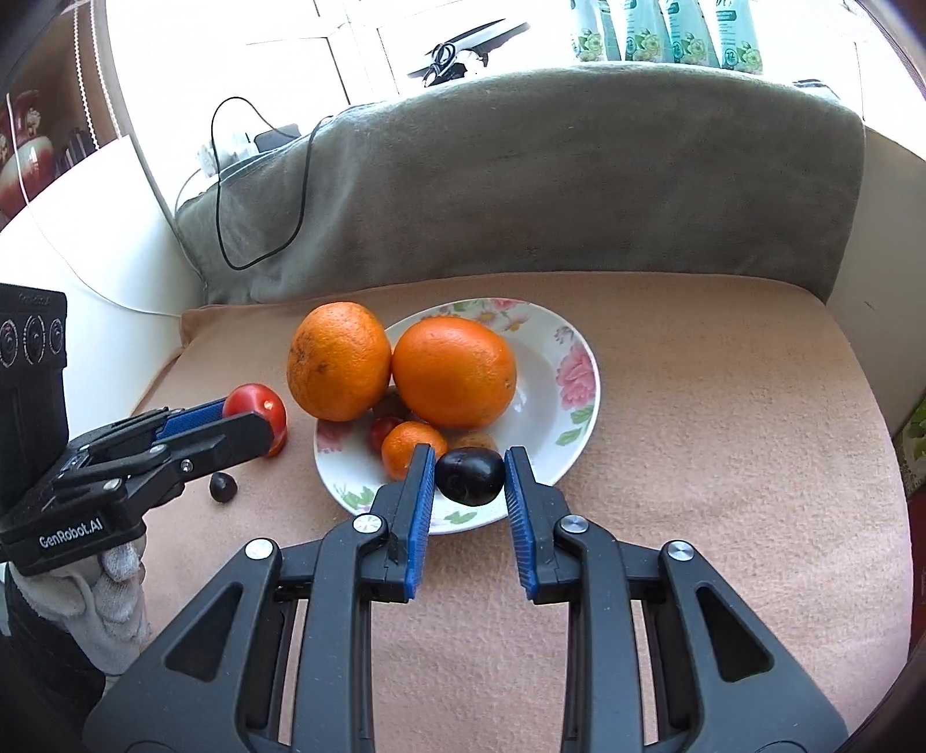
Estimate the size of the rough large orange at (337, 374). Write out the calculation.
Real span ≈ 6.9 cm
Endpoints: (336, 421), (341, 302)
Span in the image = √((341 - 336)² + (421 - 302)²) = 119 px
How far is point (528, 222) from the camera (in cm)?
26.6
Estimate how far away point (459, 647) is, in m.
0.125
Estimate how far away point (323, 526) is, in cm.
19.2
